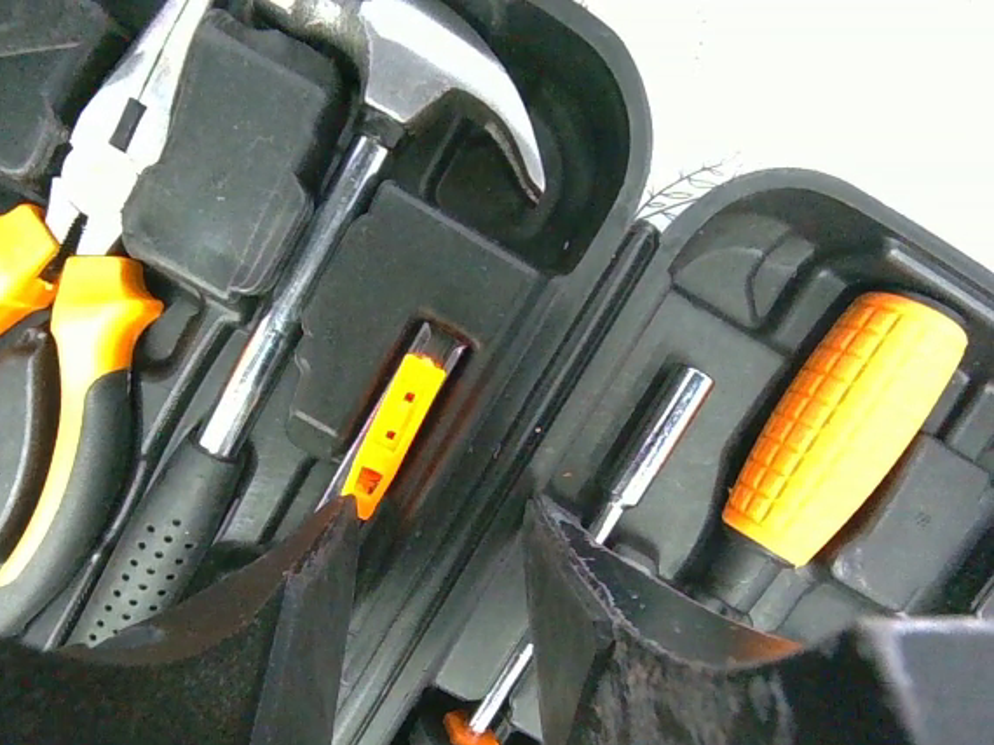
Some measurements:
If the thin metal shaft tows the thick orange handle behind it, which way is the pair heading in the image, left or right?
=> left
If the robot shifts sideways to the camera's right, does it go away from or toward the thick orange handle?
=> toward
Which side of the thin metal shaft is its near side to the gripper, left or right, as the camera sees it?
=> left
